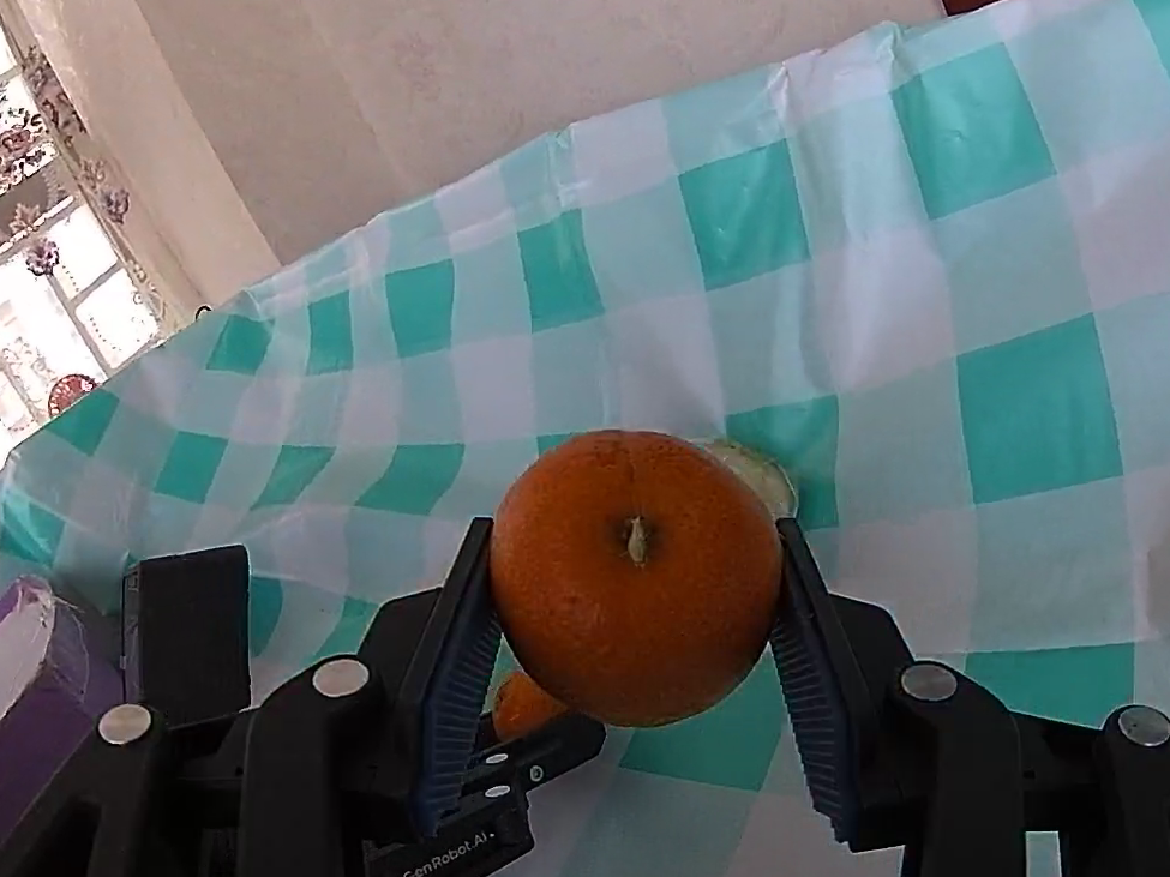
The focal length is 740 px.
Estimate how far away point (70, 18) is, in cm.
80.6
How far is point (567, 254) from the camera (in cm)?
38.4
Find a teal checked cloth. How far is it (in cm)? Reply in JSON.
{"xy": [1151, 328], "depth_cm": 20.4}
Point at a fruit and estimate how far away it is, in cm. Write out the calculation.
Pixel: (630, 560)
Edge pixels: (491, 570), (779, 586)
Apparent size = √((779 − 491)² + (586 − 570)²) = 288 px
Actual size ≈ 4.0 cm
Distance from the camera = focal length × actual size ÷ apparent size = 740 × 4.0 ÷ 288 = 10.3 cm
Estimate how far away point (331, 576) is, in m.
0.411
